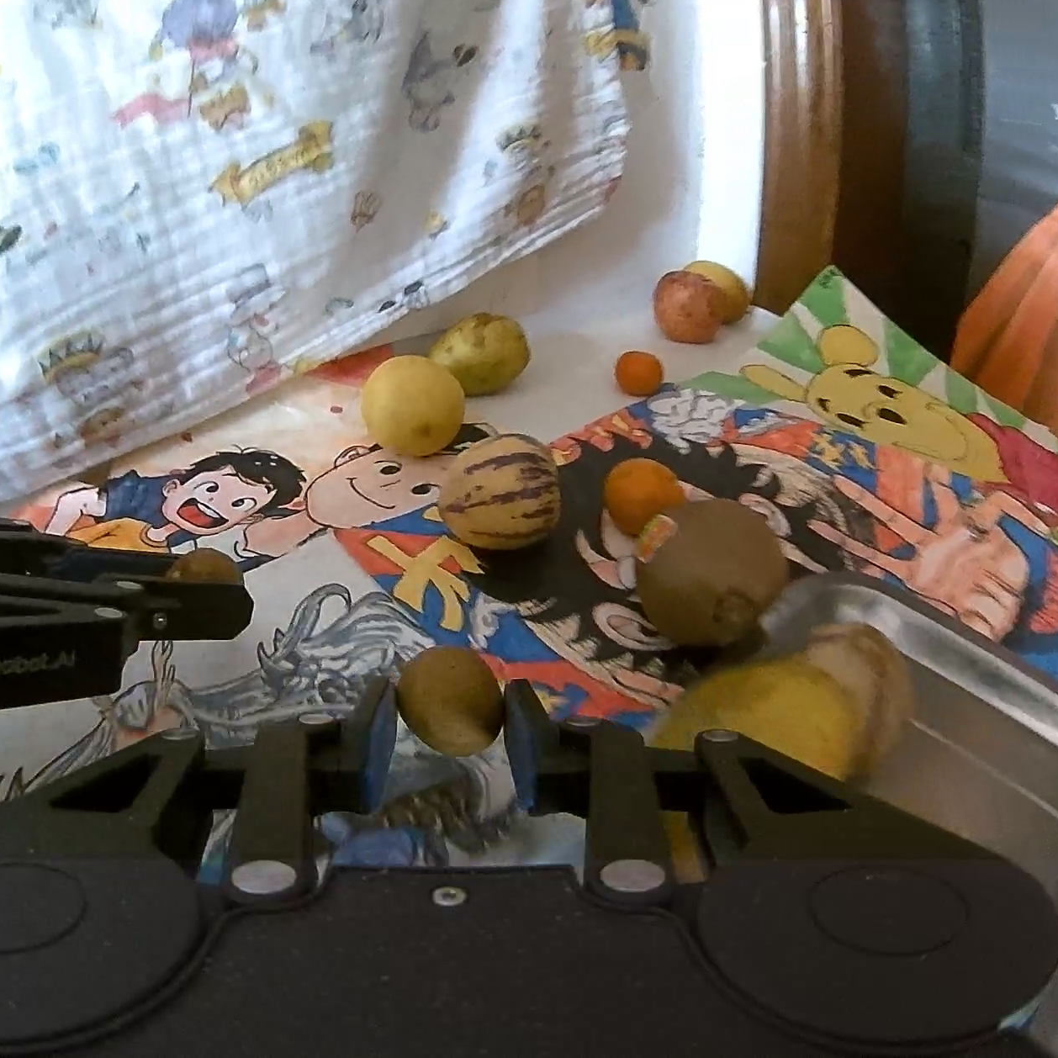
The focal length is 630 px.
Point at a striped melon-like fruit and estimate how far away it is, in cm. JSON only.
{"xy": [500, 490], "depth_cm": 24.5}
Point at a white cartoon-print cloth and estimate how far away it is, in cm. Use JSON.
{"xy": [80, 205], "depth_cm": 23.0}
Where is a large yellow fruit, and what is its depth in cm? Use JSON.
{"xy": [411, 399], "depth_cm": 31.7}
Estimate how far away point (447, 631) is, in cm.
23.3
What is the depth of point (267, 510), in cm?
31.2
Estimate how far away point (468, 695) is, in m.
0.13
